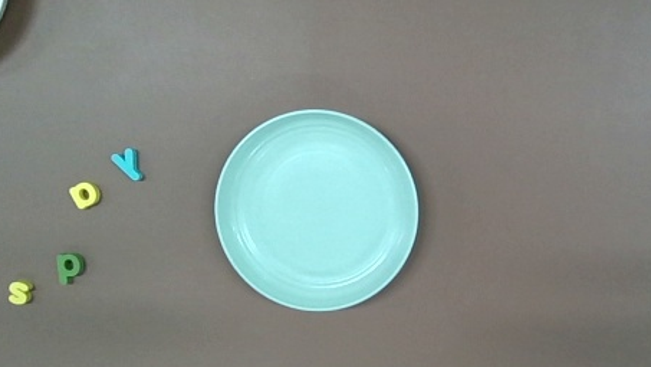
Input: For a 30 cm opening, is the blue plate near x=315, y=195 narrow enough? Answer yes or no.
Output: yes
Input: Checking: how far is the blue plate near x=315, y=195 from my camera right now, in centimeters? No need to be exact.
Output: 56 cm
